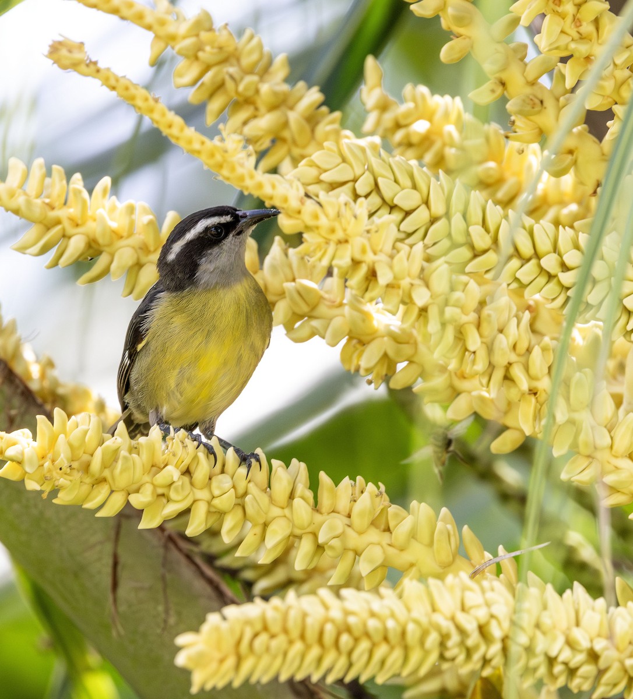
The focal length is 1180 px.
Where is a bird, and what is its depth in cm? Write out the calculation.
Location: (195, 329)
Edges: (168, 432), (228, 207)
Size in the image = sqrt((228 - 168)**2 + (432 - 207)**2) = 233 px
Real size ~ 7.5 cm
Distance = focal length * real size / size in the image = 1180 * 7.5 / 233 = 38.0 cm
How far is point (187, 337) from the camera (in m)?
0.375
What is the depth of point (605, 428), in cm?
20.4
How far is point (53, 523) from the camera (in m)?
0.241
